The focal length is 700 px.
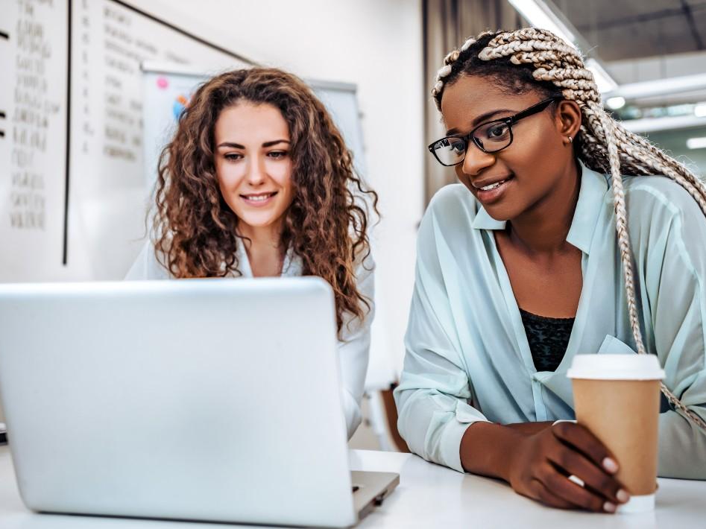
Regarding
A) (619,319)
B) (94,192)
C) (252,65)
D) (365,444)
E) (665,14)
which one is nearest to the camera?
(619,319)

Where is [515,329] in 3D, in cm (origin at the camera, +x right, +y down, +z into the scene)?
(28, 11, 119)

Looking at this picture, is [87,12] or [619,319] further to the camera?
[87,12]

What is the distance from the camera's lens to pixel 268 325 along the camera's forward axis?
22.9 inches

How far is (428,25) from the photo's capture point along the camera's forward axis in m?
4.04

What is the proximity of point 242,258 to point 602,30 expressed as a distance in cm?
416

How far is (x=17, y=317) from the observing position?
0.66 m

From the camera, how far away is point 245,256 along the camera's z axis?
1642 mm

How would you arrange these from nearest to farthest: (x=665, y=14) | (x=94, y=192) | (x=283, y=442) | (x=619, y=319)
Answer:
(x=283, y=442), (x=619, y=319), (x=94, y=192), (x=665, y=14)

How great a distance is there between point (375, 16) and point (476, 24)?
2.24 ft

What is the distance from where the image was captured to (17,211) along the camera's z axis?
6.48 feet

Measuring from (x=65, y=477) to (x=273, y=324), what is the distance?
28 centimetres

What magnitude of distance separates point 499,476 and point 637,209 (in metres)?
0.50

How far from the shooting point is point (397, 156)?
3.92 metres

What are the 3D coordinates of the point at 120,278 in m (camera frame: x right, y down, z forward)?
(-0.75, 0.04, 2.26)

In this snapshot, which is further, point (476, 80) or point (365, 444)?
point (365, 444)

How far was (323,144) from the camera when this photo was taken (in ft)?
5.57

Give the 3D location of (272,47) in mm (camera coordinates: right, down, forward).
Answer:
(-350, -945, 3052)

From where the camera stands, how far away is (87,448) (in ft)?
2.18

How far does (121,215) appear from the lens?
7.52 ft

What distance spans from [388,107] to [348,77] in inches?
16.4

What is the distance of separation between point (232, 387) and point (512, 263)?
76 cm
